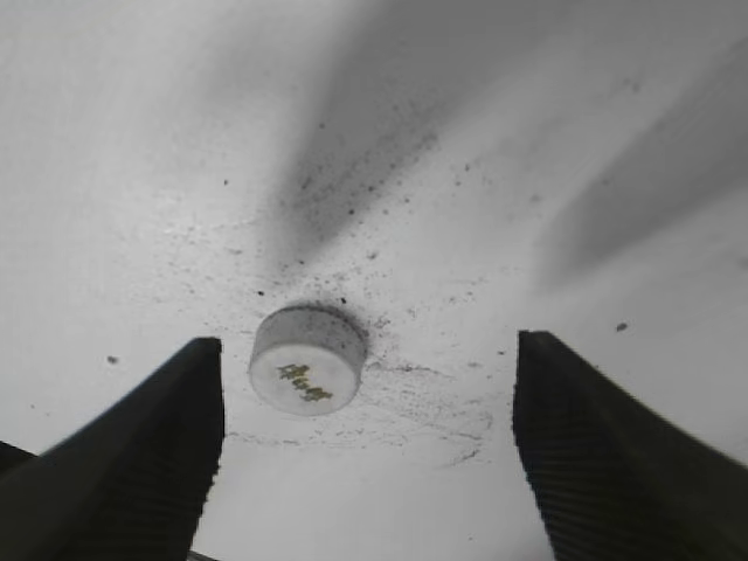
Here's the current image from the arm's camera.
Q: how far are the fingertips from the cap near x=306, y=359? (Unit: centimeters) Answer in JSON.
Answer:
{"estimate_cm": 2.4}
